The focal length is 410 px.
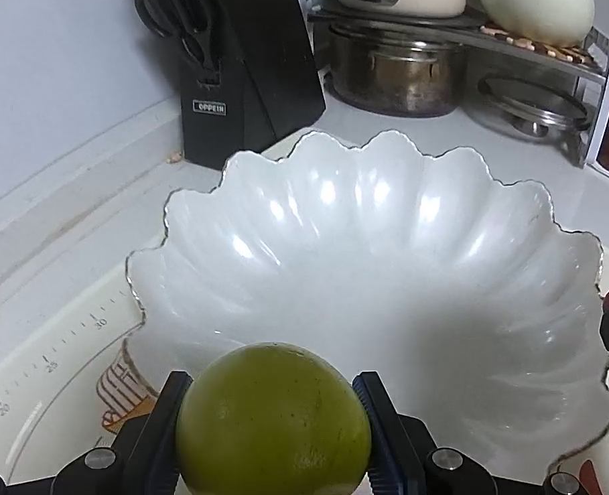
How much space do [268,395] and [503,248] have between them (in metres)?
0.255

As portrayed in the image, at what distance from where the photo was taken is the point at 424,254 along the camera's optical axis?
0.999 feet

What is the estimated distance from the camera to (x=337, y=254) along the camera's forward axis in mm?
305

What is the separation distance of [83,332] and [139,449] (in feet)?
0.752

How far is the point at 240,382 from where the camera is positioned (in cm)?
8.4

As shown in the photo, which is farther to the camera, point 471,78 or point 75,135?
point 471,78

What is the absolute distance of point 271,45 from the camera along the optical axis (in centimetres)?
36.0

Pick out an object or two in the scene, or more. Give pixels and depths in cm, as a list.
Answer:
- bowl (412,250): 30.8 cm
- green fruit (275,431): 7.6 cm

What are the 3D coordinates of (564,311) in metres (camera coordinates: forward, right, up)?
(0.223, 0.167, -0.037)

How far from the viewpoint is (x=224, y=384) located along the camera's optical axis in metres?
0.085

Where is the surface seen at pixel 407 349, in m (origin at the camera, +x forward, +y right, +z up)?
(0.243, 0.064, -0.062)

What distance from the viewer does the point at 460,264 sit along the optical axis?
29.3cm

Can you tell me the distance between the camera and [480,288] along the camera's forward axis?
0.275m

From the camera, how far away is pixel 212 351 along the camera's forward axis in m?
0.225

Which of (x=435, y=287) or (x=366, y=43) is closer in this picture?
(x=435, y=287)

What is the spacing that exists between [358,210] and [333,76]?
31.1cm

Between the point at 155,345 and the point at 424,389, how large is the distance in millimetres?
151
